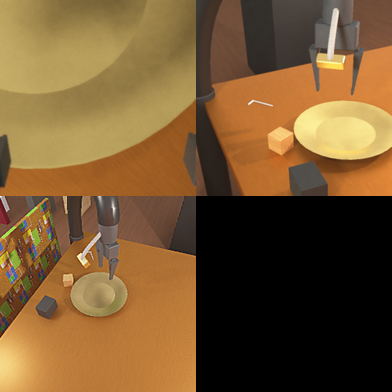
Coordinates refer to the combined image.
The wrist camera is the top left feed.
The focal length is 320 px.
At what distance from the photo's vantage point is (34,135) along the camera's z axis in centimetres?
23.9

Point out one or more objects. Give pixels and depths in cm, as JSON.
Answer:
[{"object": "plate", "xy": [41, 23], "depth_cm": 20.6}]

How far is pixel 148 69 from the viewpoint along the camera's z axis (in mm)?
221

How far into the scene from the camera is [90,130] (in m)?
0.24

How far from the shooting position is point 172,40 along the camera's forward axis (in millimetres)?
211

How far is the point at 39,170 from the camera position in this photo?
0.28 m

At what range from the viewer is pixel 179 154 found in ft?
0.90

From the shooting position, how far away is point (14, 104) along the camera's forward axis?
0.762ft
